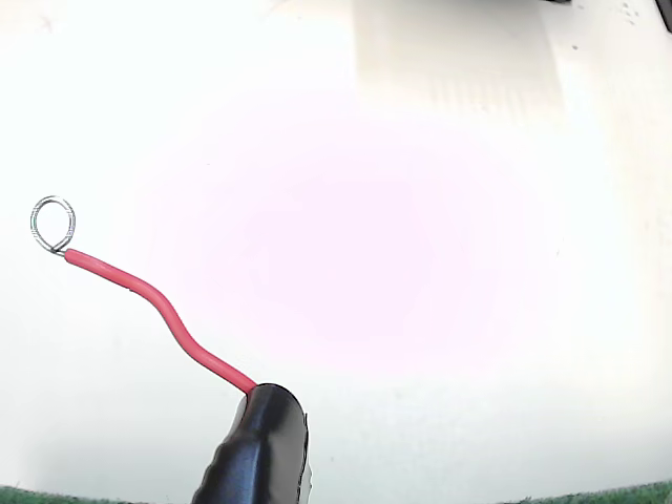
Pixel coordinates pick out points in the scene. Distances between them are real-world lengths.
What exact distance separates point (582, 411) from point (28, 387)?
19.6 cm

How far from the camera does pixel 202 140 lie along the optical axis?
27.3cm

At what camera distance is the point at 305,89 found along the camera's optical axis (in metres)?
0.287

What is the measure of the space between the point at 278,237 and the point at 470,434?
9.6cm

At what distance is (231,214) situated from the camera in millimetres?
260

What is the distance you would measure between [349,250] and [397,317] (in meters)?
0.030

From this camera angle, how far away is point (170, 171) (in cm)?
26.7

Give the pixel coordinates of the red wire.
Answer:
(164,303)

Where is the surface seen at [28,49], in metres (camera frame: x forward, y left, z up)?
(0.289, 0.151, 0.095)

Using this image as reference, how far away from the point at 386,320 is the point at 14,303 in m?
0.137

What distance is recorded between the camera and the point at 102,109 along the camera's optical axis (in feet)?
0.909

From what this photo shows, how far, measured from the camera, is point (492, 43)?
0.309 meters

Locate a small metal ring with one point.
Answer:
(53, 225)

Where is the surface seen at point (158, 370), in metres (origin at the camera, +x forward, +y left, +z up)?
(0.234, 0.066, -0.039)

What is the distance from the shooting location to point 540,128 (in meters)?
0.290

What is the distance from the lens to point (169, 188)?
26.4cm
